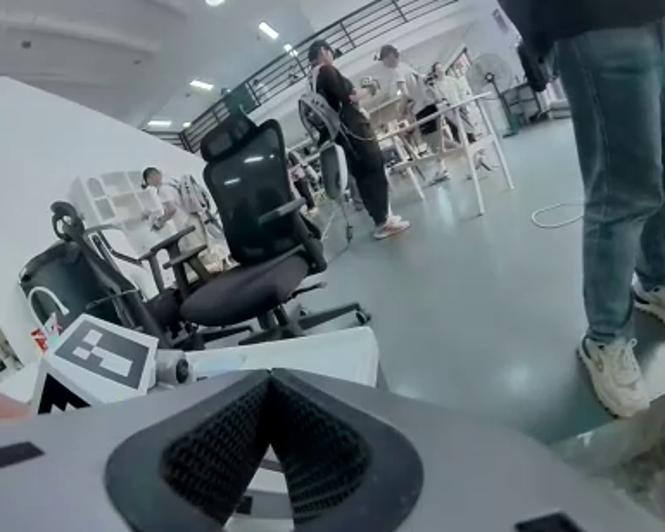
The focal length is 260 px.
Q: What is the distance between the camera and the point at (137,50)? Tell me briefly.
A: Seen from the camera, the point at (137,50) lies at a depth of 154 in.
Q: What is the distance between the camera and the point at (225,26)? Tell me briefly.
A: Seen from the camera, the point at (225,26) lies at a depth of 192 in.
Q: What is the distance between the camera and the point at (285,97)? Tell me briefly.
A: Seen from the camera, the point at (285,97) lies at a depth of 203 in.
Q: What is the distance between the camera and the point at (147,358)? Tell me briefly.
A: Seen from the camera, the point at (147,358) lies at a depth of 6 in.
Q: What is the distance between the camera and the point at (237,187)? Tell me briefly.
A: Seen from the camera, the point at (237,187) lies at a depth of 45 in.
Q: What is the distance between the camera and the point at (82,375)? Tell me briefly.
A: Seen from the camera, the point at (82,375) lies at a depth of 4 in.
